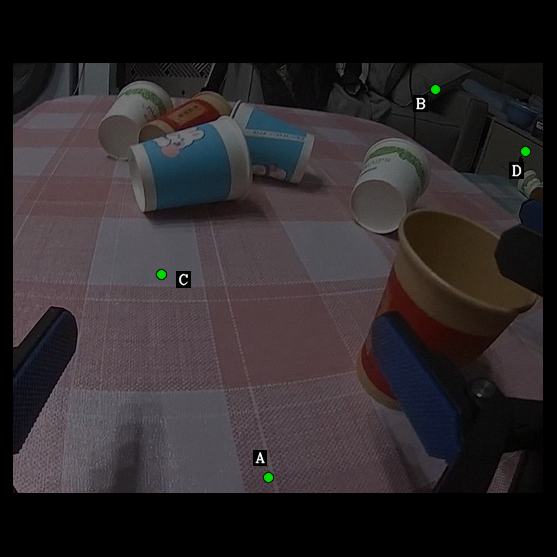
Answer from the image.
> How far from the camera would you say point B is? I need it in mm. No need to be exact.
1567
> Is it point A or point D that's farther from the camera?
point D
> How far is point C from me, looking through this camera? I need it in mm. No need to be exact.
216
